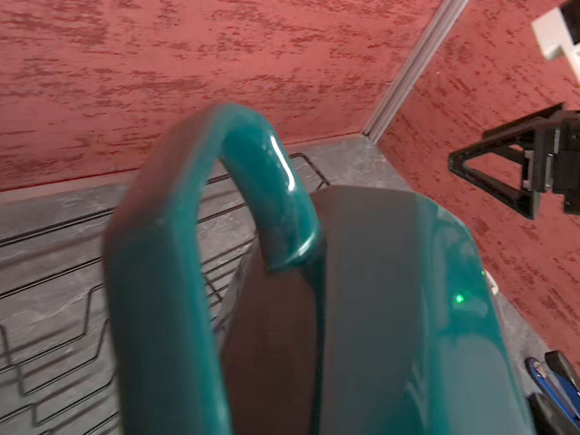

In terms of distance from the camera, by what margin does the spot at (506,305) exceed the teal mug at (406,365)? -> 638 millimeters
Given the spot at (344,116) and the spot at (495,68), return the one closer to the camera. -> The spot at (495,68)
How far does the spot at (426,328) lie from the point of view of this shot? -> 73 millimeters
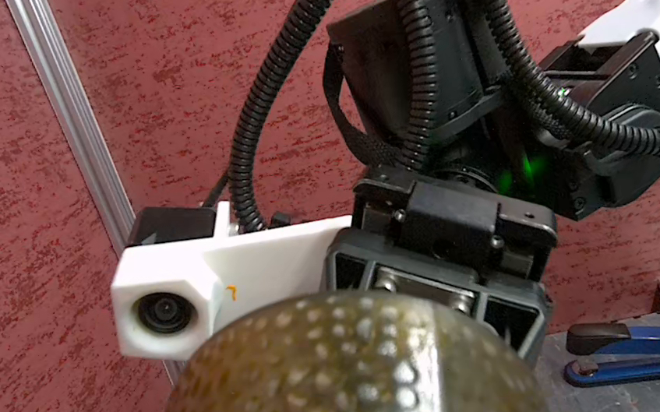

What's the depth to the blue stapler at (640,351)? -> 566 millimeters
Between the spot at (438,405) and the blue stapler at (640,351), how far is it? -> 608 millimeters
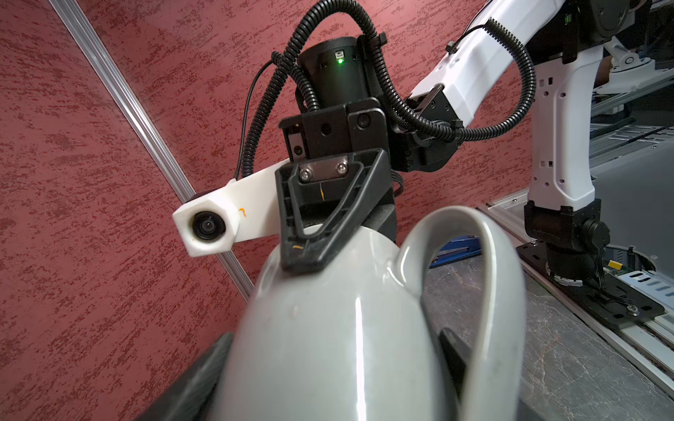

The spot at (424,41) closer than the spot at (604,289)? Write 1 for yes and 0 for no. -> 0
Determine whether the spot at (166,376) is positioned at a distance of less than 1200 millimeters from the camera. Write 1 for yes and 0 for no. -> 1
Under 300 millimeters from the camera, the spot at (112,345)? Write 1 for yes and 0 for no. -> 0
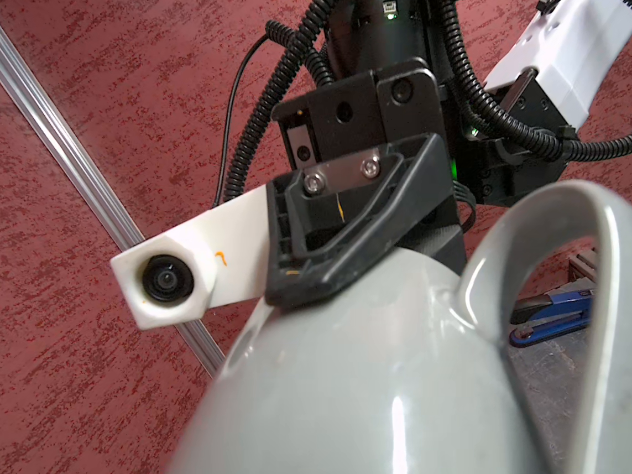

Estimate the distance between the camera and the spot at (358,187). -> 126 millimeters
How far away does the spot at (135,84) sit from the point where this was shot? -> 678 millimeters
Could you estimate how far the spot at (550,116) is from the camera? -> 209 millimeters
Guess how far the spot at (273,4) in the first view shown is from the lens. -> 487 millimeters
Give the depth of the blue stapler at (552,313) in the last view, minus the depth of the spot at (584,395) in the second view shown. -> -76 millimeters
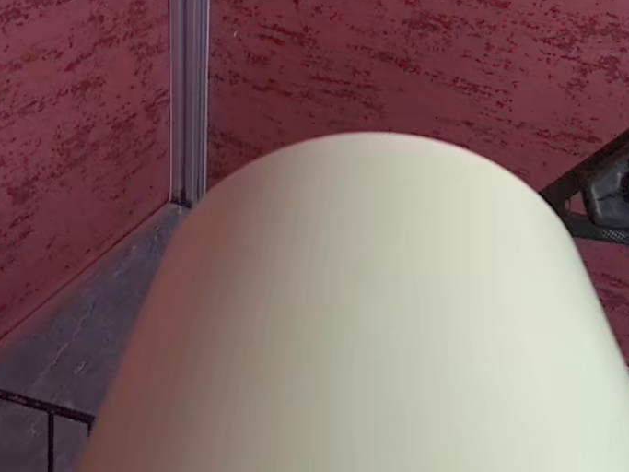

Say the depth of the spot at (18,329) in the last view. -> 603 millimeters
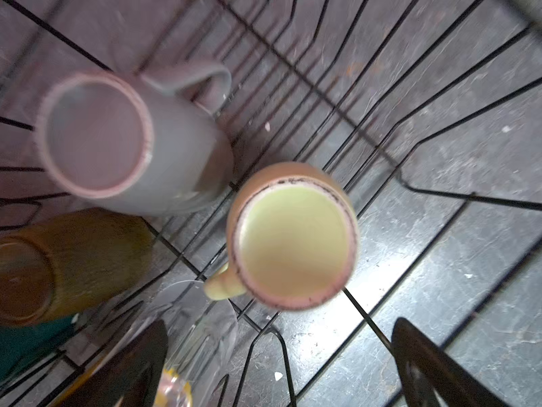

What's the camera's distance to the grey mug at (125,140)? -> 106 millimeters
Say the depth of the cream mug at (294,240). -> 102 millimeters
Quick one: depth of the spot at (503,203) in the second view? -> 160 millimeters
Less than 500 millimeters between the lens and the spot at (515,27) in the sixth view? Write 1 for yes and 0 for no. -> 1
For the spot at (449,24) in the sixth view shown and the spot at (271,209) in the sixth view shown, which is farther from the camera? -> The spot at (449,24) in the sixth view shown
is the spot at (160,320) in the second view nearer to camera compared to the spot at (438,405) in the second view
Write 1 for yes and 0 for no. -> 0
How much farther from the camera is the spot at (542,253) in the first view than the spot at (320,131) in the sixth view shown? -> 475 millimeters
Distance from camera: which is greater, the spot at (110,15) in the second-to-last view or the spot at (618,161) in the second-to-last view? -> The spot at (110,15) in the second-to-last view
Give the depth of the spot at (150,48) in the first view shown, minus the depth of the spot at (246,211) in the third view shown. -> 284 millimeters
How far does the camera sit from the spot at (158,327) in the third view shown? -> 496 millimeters
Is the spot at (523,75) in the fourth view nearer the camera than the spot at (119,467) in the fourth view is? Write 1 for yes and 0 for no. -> 1
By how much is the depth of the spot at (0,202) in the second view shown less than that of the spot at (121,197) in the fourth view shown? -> 132 millimeters
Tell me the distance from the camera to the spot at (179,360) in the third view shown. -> 514 millimeters
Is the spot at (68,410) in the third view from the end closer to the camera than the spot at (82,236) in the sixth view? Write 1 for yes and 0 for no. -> 0
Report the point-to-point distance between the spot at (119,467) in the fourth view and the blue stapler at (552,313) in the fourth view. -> 655 millimeters
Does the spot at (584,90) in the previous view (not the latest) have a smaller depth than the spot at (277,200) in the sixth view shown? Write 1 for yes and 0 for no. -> 0
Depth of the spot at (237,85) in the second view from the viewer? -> 719 millimeters
